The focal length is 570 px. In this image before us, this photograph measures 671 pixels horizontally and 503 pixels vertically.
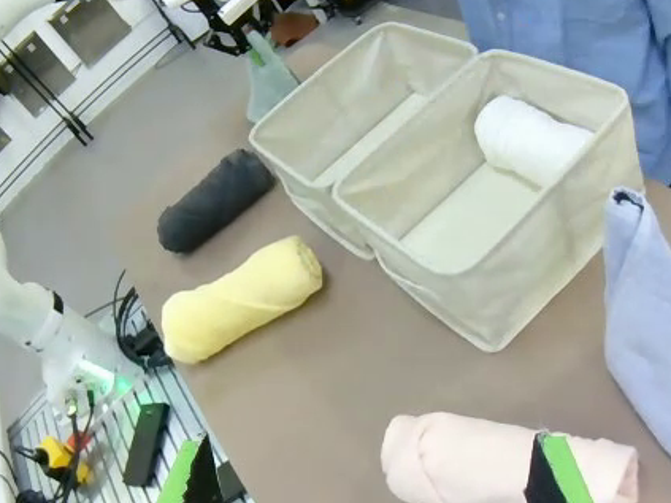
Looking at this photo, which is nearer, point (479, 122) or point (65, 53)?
point (479, 122)

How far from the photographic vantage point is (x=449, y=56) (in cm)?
76.3

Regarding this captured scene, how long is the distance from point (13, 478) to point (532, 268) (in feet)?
3.554

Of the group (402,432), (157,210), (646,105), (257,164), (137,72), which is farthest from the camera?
(137,72)

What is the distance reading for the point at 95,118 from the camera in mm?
4154

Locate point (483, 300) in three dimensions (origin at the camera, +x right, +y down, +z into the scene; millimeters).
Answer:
(137, 45, 523)

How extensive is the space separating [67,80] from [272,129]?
382.2 centimetres

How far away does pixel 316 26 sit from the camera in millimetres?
3335

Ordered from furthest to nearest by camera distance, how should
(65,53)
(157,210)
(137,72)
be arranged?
(137,72) → (65,53) → (157,210)

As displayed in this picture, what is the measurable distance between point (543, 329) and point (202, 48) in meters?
3.932

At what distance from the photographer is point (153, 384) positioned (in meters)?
1.005

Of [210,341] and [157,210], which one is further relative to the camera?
[157,210]

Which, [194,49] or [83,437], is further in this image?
[194,49]

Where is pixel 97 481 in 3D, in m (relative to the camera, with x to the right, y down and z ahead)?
(-0.435, 0.407, 0.925)

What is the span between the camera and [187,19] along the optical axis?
4029 millimetres

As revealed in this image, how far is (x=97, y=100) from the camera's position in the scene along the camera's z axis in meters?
4.114

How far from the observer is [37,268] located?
3168mm

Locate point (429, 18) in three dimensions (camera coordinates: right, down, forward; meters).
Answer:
(0.471, -1.213, 2.804)

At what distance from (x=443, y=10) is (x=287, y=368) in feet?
8.554

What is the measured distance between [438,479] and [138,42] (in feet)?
14.369

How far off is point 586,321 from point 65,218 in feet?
11.227

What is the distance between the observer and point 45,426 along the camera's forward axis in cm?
108.5

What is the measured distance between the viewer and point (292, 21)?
3482 mm
